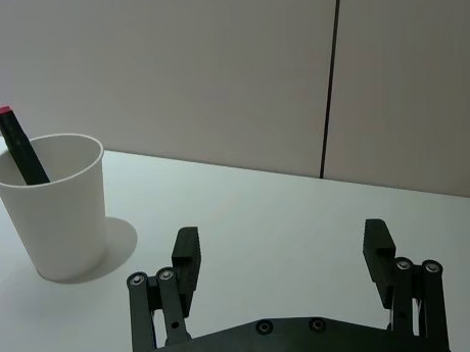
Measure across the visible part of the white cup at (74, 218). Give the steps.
True size: about 13.1 cm
Endpoints: (33, 139), (98, 263)
Apparent size = sqrt((98 - 33)^2 + (263 - 139)^2) = 140 px
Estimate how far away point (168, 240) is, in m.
0.417
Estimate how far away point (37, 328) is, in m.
0.325
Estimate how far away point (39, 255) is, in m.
0.346
